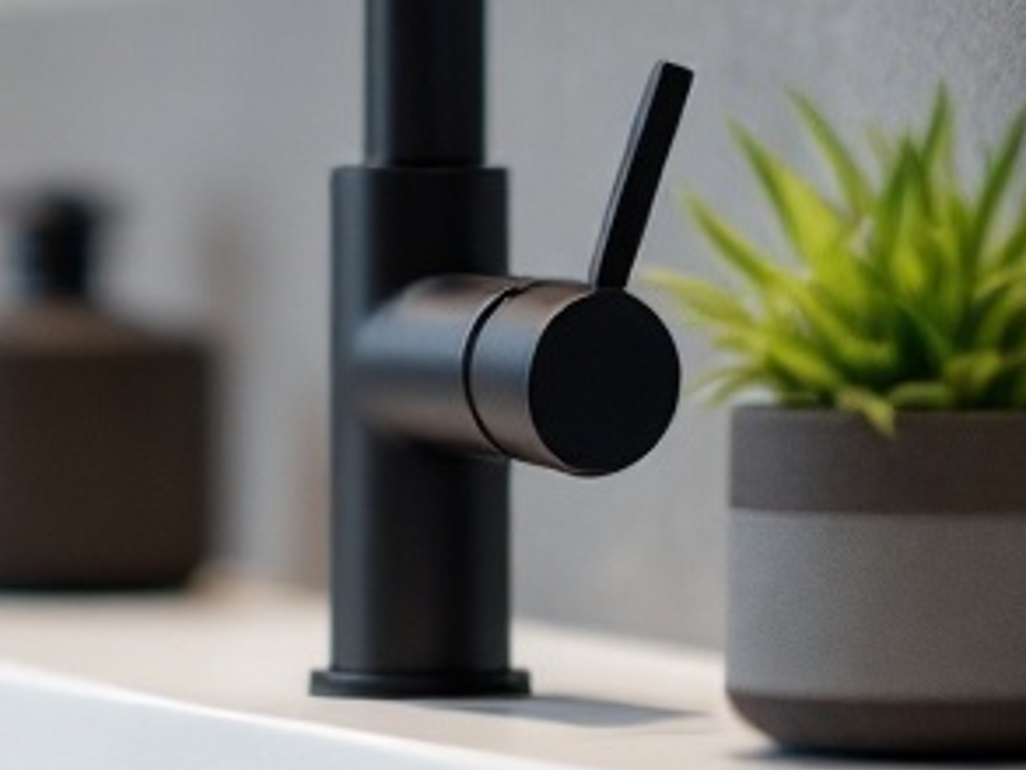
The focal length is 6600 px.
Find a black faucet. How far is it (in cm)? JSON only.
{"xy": [421, 166], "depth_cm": 149.1}
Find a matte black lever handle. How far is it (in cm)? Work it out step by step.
Pixel: (541, 337)
Endpoints: (425, 442), (688, 99)
Size in pixels = sqrt((688 - 425)^2 + (442 - 99)^2) = 432 px
True size ≈ 9.1 cm
Depth = focal length * true size / size in pixels = 6600 * 9.1 / 432 = 139.0 cm
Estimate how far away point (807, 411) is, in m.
1.295
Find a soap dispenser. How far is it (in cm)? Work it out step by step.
Pixel: (57, 428)
Endpoints: (47, 183), (61, 593)
Size in pixels = sqrt((61 - 47)^2 + (593 - 183)^2) = 410 px
True size ≈ 11.3 cm
Depth = focal length * true size / size in pixels = 6600 * 11.3 / 410 = 181.9 cm
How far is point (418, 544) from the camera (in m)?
1.463
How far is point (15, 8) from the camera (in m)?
2.141
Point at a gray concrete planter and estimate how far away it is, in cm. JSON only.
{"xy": [922, 582], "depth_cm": 128.1}
